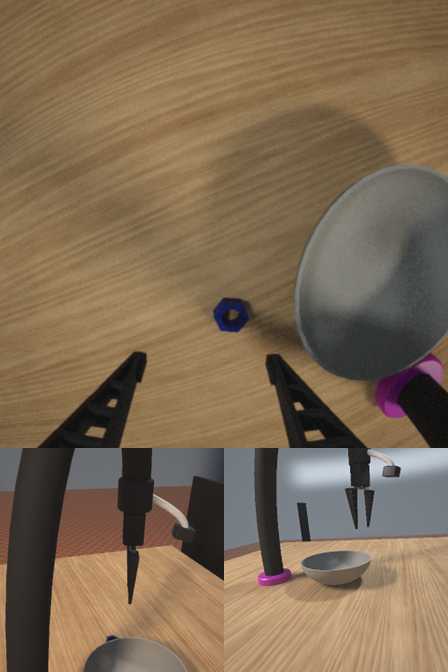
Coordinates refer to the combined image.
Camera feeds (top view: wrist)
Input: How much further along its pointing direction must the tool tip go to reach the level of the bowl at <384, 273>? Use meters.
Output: roughly 0.115 m
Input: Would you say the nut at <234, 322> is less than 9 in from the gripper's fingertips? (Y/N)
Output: Y
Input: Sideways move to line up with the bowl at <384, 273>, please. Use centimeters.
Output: 16.4 cm right
